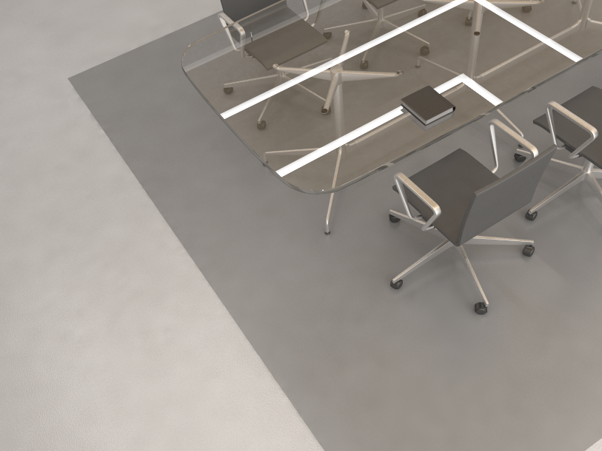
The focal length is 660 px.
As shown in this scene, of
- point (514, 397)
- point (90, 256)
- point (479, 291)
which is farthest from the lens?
point (90, 256)

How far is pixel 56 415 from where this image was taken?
2944 mm

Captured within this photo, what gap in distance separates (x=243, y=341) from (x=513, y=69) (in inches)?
70.1

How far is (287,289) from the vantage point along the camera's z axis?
327cm

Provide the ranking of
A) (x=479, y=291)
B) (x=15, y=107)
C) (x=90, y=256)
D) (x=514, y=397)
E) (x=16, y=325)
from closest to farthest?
(x=514, y=397)
(x=479, y=291)
(x=16, y=325)
(x=90, y=256)
(x=15, y=107)

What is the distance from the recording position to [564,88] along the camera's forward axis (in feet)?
13.2

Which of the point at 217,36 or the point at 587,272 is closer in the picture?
the point at 587,272

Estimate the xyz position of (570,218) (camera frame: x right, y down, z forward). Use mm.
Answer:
(1377, -35, 3397)

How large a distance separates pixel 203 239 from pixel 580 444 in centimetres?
204

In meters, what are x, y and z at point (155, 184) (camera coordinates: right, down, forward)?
(-0.85, -0.24, 3.83)

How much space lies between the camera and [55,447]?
2846 millimetres

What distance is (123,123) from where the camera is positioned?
4216mm

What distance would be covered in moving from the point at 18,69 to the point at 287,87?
8.40 ft

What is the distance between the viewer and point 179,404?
9.60ft

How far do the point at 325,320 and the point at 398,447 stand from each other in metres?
0.69

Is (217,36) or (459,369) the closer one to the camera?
(459,369)

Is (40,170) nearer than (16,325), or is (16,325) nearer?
(16,325)

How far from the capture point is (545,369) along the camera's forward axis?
288 centimetres

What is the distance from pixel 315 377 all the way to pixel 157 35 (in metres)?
3.01

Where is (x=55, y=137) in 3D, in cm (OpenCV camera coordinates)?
(-157, -57, 420)

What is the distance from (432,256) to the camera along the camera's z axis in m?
3.22

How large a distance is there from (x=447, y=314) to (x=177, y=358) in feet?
4.24

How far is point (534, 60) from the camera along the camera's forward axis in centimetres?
310
